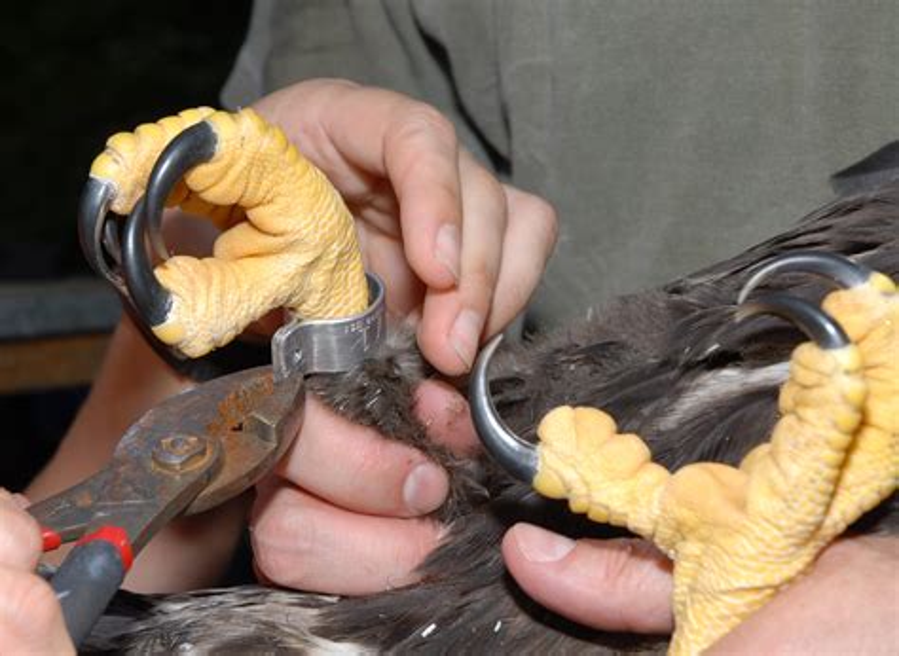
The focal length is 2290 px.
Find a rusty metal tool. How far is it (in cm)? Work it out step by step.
Pixel: (192, 459)
Endpoints: (52, 581), (382, 292)
Span in the image = √((382 - 52)² + (581 - 292)²) = 439 px
Physical span ≈ 12.0 cm
Depth = focal length × physical span / span in the image = 2290 × 12.0 / 439 = 62.6 cm
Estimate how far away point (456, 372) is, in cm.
70.5
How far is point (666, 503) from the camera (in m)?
0.601
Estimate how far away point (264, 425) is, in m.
0.652
